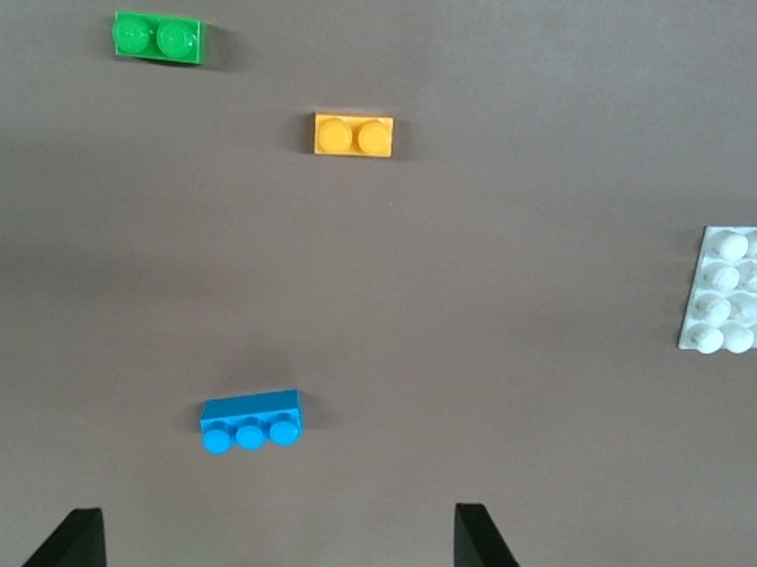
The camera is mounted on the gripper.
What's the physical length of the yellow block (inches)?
2.5 inches
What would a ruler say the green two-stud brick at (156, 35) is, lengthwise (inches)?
2.6 inches
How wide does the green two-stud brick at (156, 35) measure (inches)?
1.2 inches
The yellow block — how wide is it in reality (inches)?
1.3 inches
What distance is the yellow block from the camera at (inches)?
18.7 inches
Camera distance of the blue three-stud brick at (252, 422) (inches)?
22.2 inches
